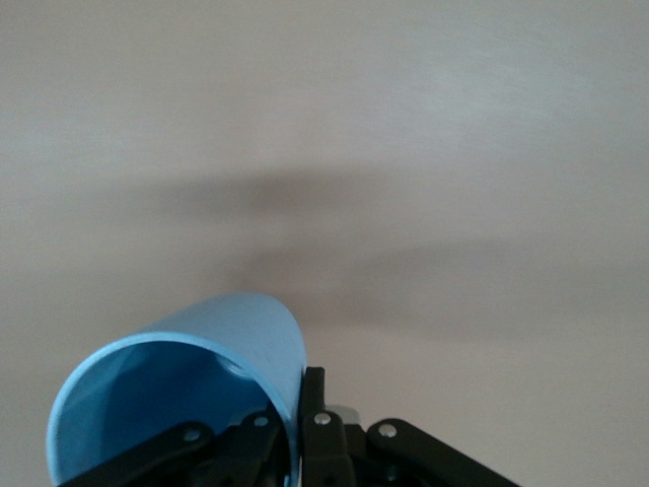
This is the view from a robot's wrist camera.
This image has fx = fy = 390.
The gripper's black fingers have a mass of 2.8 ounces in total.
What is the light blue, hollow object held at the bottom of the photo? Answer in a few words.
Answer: a light blue cup
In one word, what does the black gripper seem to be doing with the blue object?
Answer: Grasping
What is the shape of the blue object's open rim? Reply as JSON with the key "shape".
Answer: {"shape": "round"}
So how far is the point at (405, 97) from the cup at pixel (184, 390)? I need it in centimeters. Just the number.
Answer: 20.5
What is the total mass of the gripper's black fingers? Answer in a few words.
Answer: 2.8 ounces
